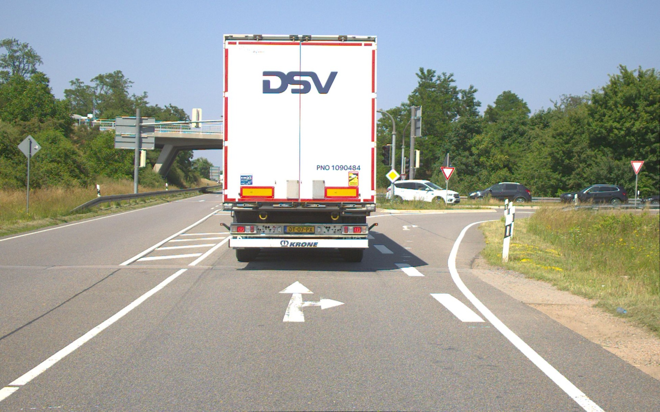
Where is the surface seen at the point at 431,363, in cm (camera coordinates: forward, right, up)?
(1004, 88, -137)

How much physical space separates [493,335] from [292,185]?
846 cm

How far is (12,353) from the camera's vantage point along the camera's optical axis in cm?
1038

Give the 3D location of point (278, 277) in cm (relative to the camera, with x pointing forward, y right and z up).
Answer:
(1852, -78, -119)

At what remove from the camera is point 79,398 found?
8274mm

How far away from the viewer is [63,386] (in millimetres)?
8641

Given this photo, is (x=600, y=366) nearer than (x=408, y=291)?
Yes

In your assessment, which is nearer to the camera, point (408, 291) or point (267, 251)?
point (408, 291)

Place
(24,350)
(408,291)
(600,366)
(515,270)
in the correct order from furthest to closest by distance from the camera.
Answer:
(515,270) → (408,291) → (24,350) → (600,366)

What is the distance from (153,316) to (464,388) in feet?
17.2

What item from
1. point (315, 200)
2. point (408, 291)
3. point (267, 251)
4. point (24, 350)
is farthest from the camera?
point (267, 251)

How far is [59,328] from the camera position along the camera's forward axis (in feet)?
39.2

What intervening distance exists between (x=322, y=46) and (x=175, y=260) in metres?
5.43

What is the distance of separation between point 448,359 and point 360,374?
4.29ft

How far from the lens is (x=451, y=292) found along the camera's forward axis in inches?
641

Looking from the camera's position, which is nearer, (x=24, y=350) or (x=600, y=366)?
(x=600, y=366)

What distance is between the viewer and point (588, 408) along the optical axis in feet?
26.3

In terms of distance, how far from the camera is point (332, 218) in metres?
21.4

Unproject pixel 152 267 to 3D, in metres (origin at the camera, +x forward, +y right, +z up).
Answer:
(20.06, -2.98, -1.11)

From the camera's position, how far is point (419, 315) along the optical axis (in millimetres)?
13562

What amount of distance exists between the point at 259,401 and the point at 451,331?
4.31 meters

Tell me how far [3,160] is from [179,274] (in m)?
41.0

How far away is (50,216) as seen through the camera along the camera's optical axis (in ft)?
135
